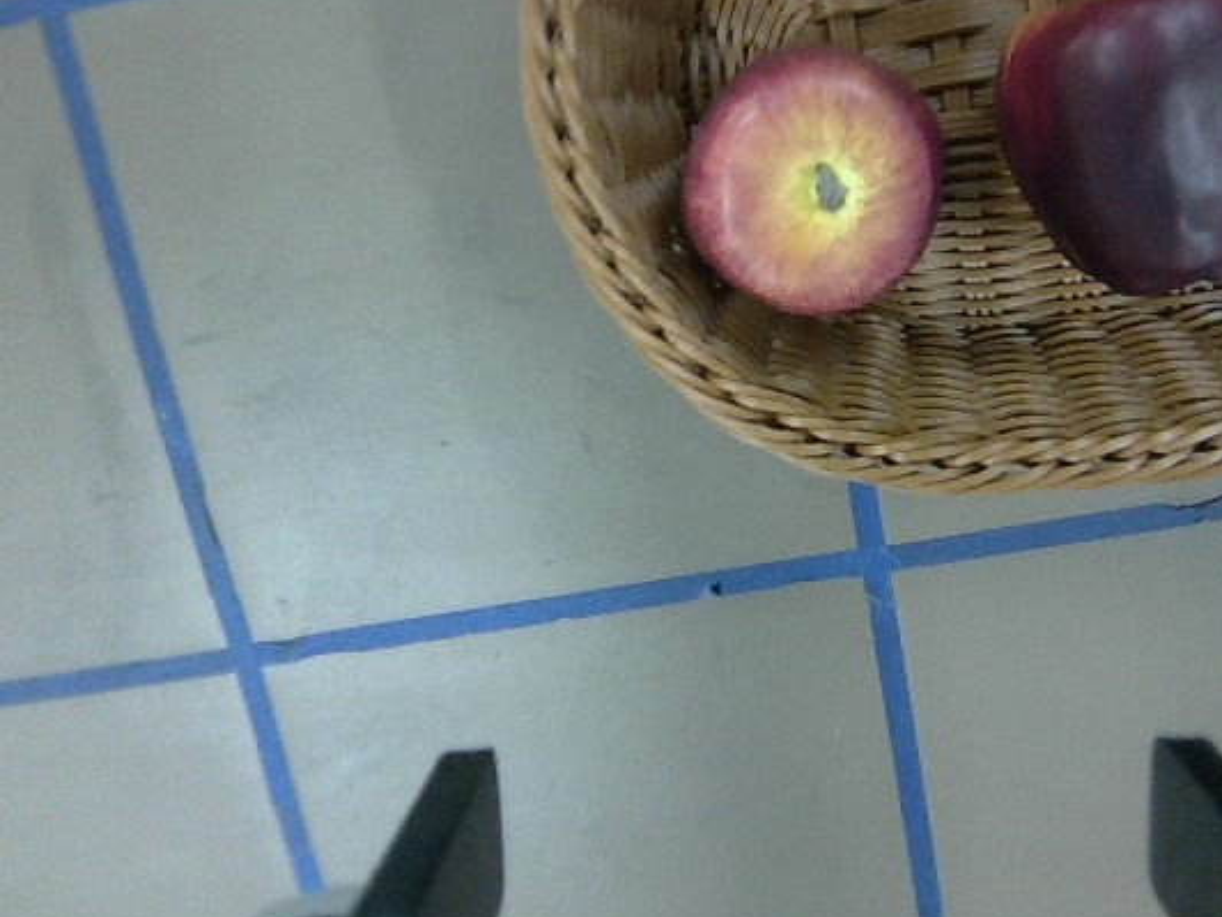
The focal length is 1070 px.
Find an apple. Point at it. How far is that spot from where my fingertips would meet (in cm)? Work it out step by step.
Where the fingertips would meet: at (819, 766), depth ≈ 16.0 cm
Apple: at (814, 173), depth ≈ 28.1 cm
Forward = object depth - fingertip depth = 28.1 - 16.0 = 12.1 cm
Right of the fingertips ≈ 0.8 cm
Down from the fingertips ≈ -11.3 cm
Total distance = √(forward² + right² + down²) = √(12.1² + 0.8² + (-11.3)²) = 16.6 cm
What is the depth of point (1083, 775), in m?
0.40
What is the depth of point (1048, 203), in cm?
29.7
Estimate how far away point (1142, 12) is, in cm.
27.0
